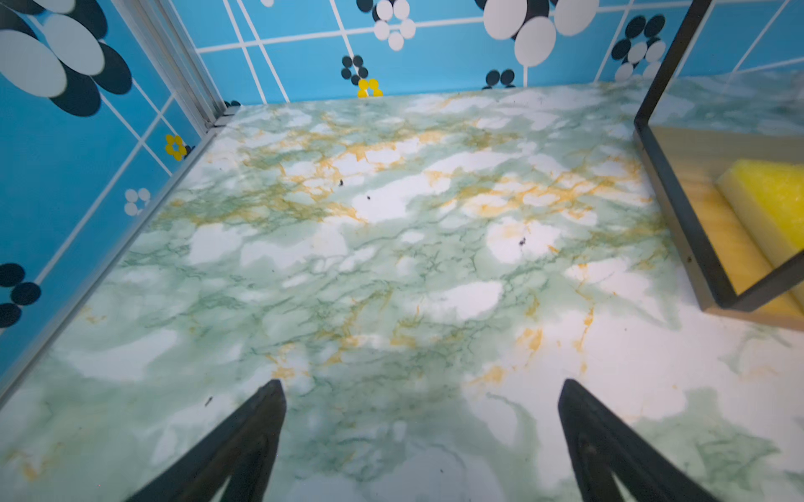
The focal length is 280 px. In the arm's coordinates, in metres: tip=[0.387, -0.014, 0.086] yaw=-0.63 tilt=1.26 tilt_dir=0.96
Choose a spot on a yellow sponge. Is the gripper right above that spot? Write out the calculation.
Yellow sponge: at (749, 189)
Spot straight below the gripper: (425, 443)
Gap right in the image ≈ 0.238 m
Gap up in the image ≈ 0.129 m
Image right, in the arm's axes = (cos(yaw), sin(yaw)) = (cos(-0.63), sin(-0.63)) = (0.808, -0.589)
Image up, in the arm's axes = (-sin(yaw), cos(yaw)) = (0.589, 0.808)
Move = gap right * image right + gap up * image up = 0.238 * (0.808, -0.589) + 0.129 * (0.589, 0.808) = (0.268, -0.036) m
Target = tip + move = (0.387, -0.014) + (0.268, -0.036) = (0.655, -0.050) m
Distance to move = sqrt(0.268^2 + (-0.036)^2) = 0.270 m
Lined up (within 0.02 m)? 0.270 >= 0.02, so no
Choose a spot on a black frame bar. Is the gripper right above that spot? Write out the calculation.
Black frame bar: at (716, 272)
Spot straight below the gripper: (425, 443)
Gap right in the image ≈ 0.185 m
Gap up in the image ≈ 0.074 m
Image right, in the arm's axes = (cos(yaw), sin(yaw)) = (cos(-0.63), sin(-0.63)) = (0.808, -0.589)
Image up, in the arm's axes = (-sin(yaw), cos(yaw)) = (0.589, 0.808)
Move = gap right * image right + gap up * image up = 0.185 * (0.808, -0.589) + 0.074 * (0.589, 0.808) = (0.193, -0.049) m
Target = tip + move = (0.387, -0.014) + (0.193, -0.049) = (0.580, -0.063) m
Distance to move = sqrt(0.193^2 + (-0.049)^2) = 0.199 m
Lined up (within 0.02 m)? 0.199 >= 0.02, so no
